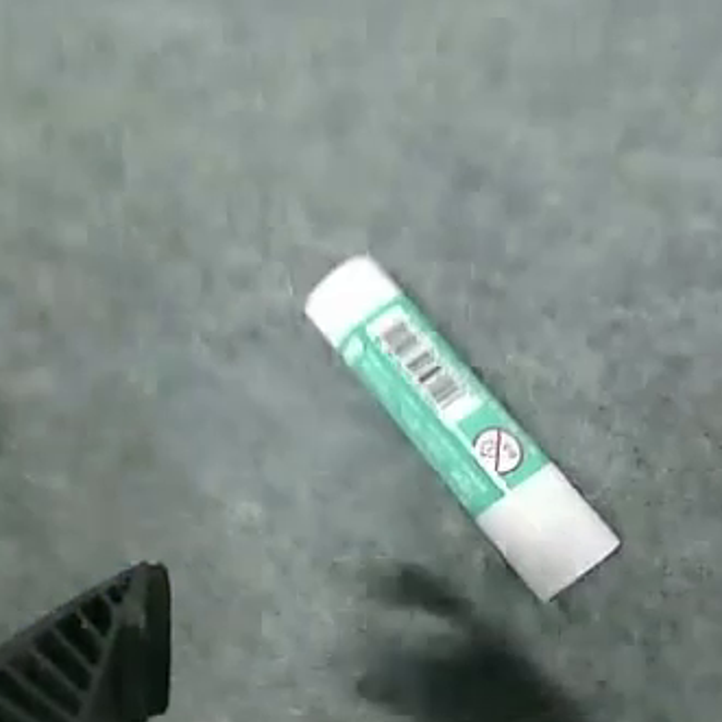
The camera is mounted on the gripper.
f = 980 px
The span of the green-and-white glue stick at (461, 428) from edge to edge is 0.019 meters.
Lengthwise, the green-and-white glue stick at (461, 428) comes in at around 0.084 meters.
